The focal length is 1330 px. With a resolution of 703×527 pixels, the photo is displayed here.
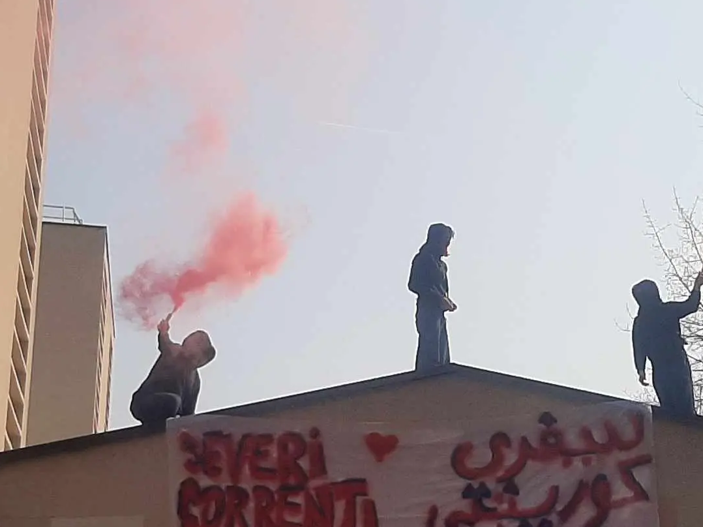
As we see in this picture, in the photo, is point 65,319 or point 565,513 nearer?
point 565,513

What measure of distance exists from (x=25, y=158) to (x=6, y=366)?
281 cm

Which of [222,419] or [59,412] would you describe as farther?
[59,412]

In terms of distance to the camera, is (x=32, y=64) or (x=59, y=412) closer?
(x=32, y=64)

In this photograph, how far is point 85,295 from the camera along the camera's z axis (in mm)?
31757

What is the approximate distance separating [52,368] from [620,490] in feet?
78.8

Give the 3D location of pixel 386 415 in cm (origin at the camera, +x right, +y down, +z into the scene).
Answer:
(25, 108, 948)

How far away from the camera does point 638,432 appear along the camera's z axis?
920cm

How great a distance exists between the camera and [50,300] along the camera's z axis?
103ft

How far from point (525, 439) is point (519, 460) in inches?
6.1

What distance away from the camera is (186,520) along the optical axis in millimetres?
9224

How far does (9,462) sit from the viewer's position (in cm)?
940

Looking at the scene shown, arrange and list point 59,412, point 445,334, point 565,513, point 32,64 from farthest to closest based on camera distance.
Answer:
point 59,412 → point 32,64 → point 445,334 → point 565,513

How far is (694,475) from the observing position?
9.19 meters

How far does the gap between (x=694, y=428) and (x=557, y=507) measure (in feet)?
3.68

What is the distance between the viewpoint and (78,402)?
103 ft

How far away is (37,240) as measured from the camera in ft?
67.2

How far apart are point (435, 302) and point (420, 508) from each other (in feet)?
8.75

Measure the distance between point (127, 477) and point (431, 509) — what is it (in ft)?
6.95

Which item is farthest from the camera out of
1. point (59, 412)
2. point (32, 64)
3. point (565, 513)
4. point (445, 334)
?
point (59, 412)

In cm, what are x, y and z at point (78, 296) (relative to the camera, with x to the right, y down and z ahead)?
(-636, 77, 3177)

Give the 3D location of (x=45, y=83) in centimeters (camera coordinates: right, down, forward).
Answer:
(-460, -271, 2052)

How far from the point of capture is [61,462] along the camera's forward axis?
30.8 feet
